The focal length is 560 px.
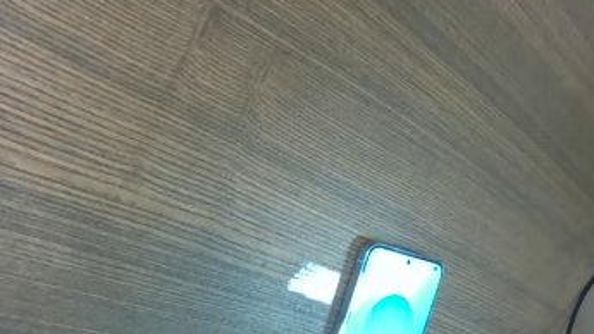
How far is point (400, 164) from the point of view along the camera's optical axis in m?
0.328

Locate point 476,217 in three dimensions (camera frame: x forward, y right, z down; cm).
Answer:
(37.6, 12.2, 3.5)

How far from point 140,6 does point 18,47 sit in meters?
0.050

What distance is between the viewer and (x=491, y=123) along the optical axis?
373 millimetres

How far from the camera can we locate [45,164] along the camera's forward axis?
0.215 m

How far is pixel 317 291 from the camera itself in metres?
0.302

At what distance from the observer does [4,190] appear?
0.208 m

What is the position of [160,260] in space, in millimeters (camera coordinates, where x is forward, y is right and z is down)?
(247, -61, 42)

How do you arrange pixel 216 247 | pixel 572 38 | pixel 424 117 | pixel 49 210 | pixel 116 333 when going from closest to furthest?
1. pixel 49 210
2. pixel 116 333
3. pixel 216 247
4. pixel 424 117
5. pixel 572 38

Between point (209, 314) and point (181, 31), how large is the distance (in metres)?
0.130

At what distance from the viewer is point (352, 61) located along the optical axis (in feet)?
0.975

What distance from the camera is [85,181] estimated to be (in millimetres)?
225

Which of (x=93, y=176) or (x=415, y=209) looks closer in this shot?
(x=93, y=176)

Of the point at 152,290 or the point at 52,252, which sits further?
the point at 152,290

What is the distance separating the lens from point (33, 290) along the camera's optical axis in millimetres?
217

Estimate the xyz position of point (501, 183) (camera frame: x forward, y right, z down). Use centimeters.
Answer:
(38.8, 14.3, 1.2)

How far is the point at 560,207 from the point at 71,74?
37.6cm

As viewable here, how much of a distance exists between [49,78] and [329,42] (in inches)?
5.32

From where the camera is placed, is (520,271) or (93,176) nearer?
(93,176)

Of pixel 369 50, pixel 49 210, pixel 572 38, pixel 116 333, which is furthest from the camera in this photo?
pixel 572 38

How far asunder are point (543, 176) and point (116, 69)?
12.75 inches

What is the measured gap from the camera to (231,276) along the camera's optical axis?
269mm

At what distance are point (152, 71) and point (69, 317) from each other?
10.7 centimetres
